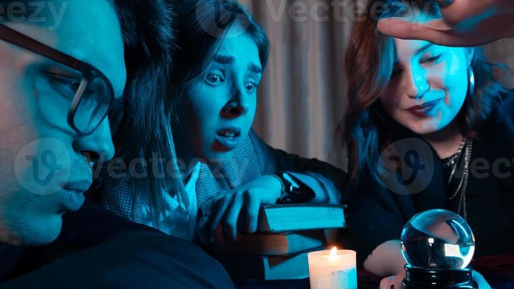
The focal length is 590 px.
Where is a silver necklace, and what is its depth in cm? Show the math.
Pixel: (463, 171)
Opposite edges: (457, 212), (464, 139)
Size in the image = √((464 − 457)² + (212 − 139)²) = 73 px
True size ≈ 11.7 cm
Depth = focal length × true size / size in the image = 590 × 11.7 / 73 = 94.6 cm
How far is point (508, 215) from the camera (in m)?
0.906
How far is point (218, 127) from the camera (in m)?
0.793
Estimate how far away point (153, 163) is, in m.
0.692
